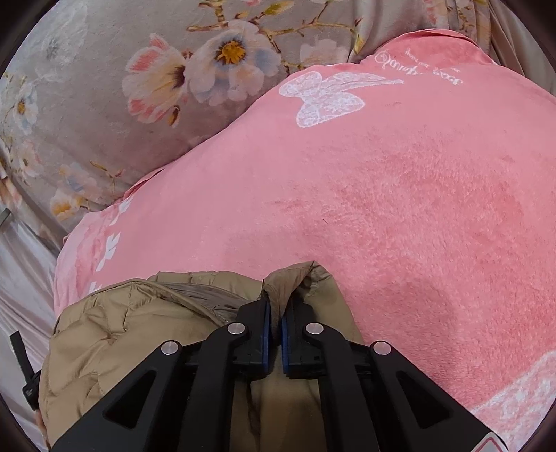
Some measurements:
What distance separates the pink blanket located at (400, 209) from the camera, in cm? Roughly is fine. 13cm.
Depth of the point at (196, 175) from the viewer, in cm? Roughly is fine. 35cm.
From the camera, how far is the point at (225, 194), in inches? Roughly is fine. 10in.
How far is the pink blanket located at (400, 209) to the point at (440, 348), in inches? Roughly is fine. 4in.
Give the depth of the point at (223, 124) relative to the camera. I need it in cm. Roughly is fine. 49cm.
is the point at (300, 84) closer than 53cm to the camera Yes.
